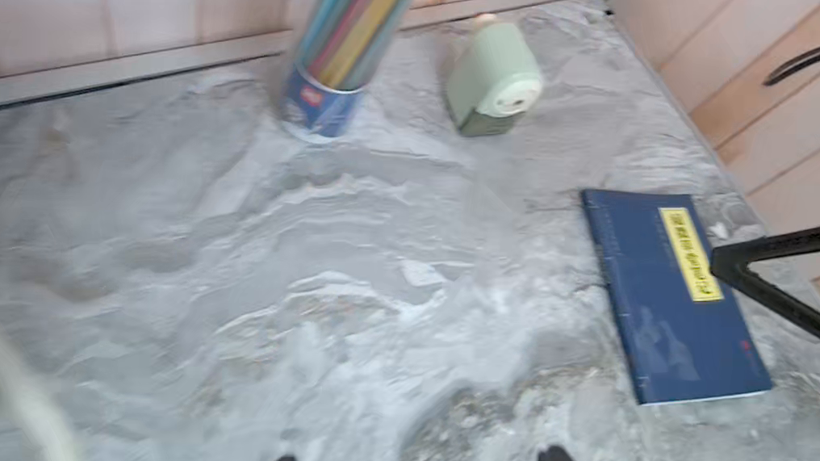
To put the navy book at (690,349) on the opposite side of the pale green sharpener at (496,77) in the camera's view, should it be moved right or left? left
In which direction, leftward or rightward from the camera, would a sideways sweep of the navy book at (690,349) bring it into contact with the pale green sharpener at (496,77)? leftward
